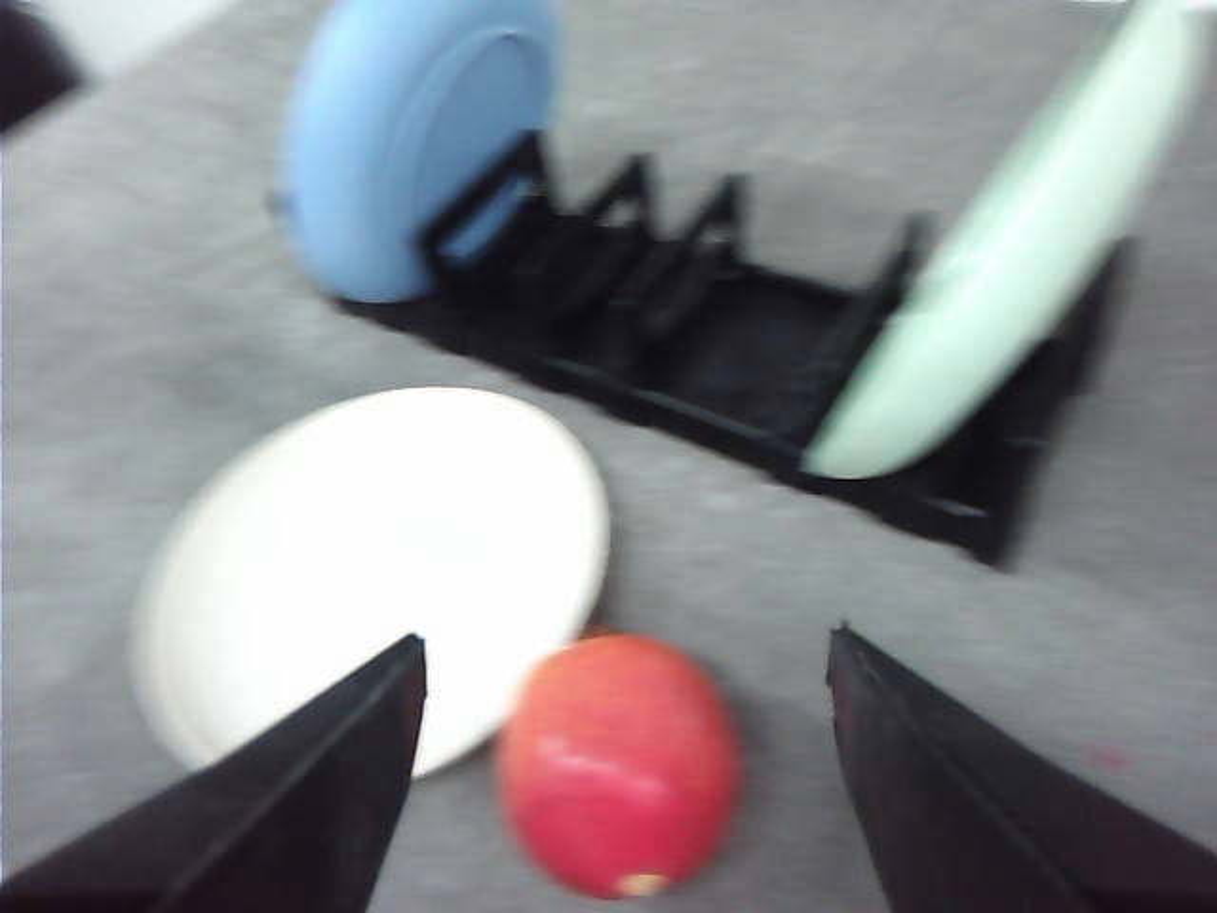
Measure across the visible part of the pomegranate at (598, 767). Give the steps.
Real span ≈ 7.7 cm
Opposite edges: (498, 780), (738, 750)
Span in the image = √((738 − 498)² + (780 − 750)²) = 242 px
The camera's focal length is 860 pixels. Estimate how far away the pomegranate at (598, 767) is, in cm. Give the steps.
Distance = focal length × real span ÷ span in the image = 860 × 7.7 ÷ 242 = 27.4 cm
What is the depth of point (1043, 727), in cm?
30.3
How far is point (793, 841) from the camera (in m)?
0.29
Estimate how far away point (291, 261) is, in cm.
56.8
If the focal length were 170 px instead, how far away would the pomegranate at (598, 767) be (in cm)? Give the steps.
Distance = focal length × real span ÷ span in the image = 170 × 7.7 ÷ 242 = 5.4 cm
